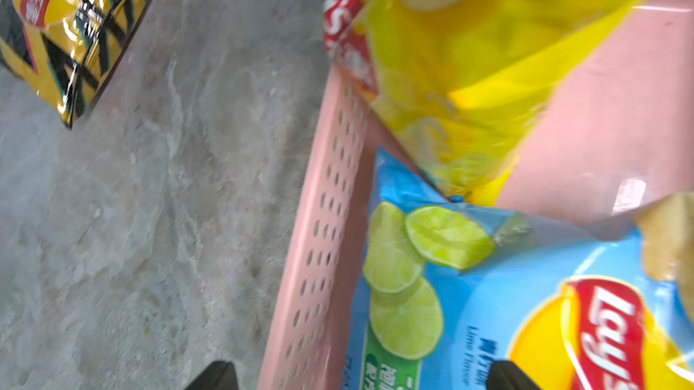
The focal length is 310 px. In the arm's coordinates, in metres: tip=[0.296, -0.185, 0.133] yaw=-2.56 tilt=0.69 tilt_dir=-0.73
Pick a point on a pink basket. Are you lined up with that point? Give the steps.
Pink basket: pixel (682, 109)
Where the gripper would land if it went straight down: (387, 333)
Error right in the picture ~ 0.187 m
Error up in the picture ~ 0.124 m
Picture right, in the arm's axes = (cos(yaw), sin(yaw)) = (cos(-2.56), sin(-2.56)) = (-0.836, -0.549)
Picture up, in the arm's axes = (-sin(yaw), cos(yaw)) = (0.549, -0.836)
Move = error right * picture right + error up * picture up = 0.187 * (-0.836, -0.549) + 0.124 * (0.549, -0.836) = (-0.088, -0.206) m
New position = tip + move = (0.296, -0.185) + (-0.088, -0.206) = (0.208, -0.391) m
Distance to move = sqrt((-0.088)**2 + (-0.206)**2) = 0.224 m
Lined up (within 0.02 m)? 0.224 >= 0.02, so no
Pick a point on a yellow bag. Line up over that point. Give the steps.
Yellow bag: pixel (468, 6)
Where the gripper would land if it went straight down: (387, 333)
Error right in the picture ~ 0.034 m
Error up in the picture ~ 0.092 m
Picture right, in the arm's axes = (cos(yaw), sin(yaw)) = (cos(-2.56), sin(-2.56)) = (-0.836, -0.549)
Picture up, in the arm's axes = (-sin(yaw), cos(yaw)) = (0.549, -0.836)
Move = error right * picture right + error up * picture up = 0.034 * (-0.836, -0.549) + 0.092 * (0.549, -0.836) = (0.022, -0.096) m
New position = tip + move = (0.296, -0.185) + (0.022, -0.096) = (0.318, -0.281) m
Distance to move = sqrt(0.022**2 + (-0.096)**2) = 0.098 m
Lined up before moving (within 0.02 m)? 0.098 >= 0.02, so no
